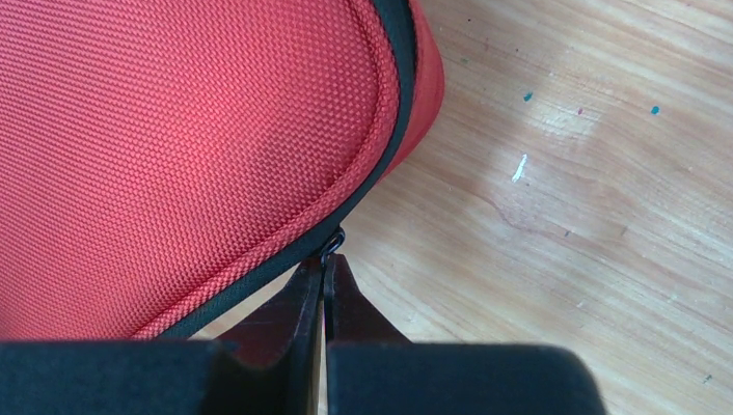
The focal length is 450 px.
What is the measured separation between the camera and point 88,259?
0.124m

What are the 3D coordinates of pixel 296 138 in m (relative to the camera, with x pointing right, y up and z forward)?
(-0.017, 0.016, 0.104)

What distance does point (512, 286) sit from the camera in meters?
0.198

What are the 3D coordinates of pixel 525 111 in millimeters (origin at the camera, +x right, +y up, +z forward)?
(64, 39, 183)

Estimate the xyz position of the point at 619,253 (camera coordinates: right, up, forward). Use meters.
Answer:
(0.102, -0.019, 0.185)

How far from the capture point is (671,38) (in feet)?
0.548

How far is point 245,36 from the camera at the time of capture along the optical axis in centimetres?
10.2

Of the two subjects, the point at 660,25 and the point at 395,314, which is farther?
the point at 395,314

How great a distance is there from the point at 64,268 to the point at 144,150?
0.048 metres

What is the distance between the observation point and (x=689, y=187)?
0.574ft

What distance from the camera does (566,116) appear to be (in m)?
0.180

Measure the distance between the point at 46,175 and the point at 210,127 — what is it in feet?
0.188

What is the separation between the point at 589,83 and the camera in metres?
0.176

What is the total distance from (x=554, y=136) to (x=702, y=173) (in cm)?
5.4

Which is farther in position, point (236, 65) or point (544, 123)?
point (544, 123)

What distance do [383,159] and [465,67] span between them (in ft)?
0.314

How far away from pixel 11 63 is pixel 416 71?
0.113 meters

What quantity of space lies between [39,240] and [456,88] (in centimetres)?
15.9

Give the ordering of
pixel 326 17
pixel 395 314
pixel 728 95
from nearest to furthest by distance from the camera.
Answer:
pixel 326 17 < pixel 728 95 < pixel 395 314

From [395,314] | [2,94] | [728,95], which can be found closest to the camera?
[2,94]

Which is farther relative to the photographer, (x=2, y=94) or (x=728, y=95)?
(x=728, y=95)

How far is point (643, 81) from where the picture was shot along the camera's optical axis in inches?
6.76

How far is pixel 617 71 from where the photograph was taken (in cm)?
17.3
